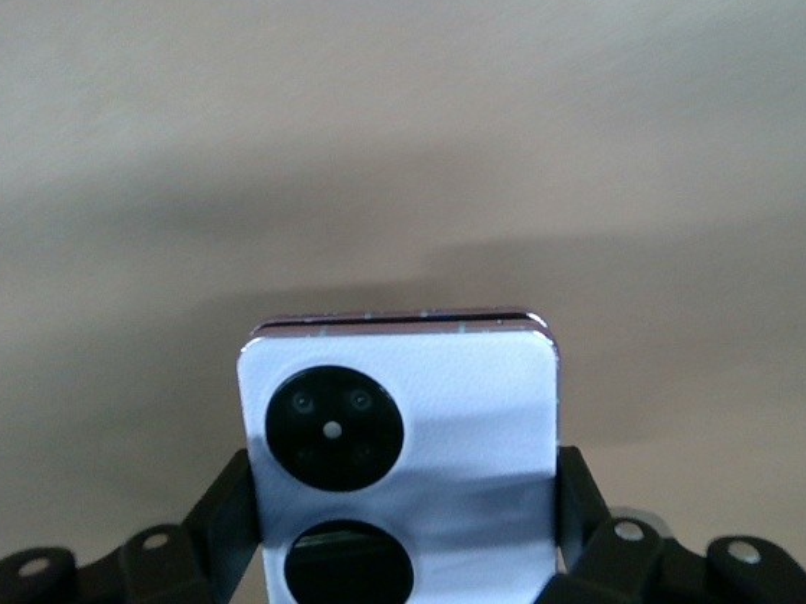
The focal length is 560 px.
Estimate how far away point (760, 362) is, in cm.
21.4
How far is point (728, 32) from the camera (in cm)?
18.0
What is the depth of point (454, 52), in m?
0.18
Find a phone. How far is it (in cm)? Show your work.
Position in the image: (403, 430)
Edge pixels: (250, 456), (555, 456)
Apparent size = 555 - 250 = 305 px
Real size ≈ 6.9 cm
Depth = focal length × real size / apparent size = 560 × 6.9 / 305 = 12.7 cm
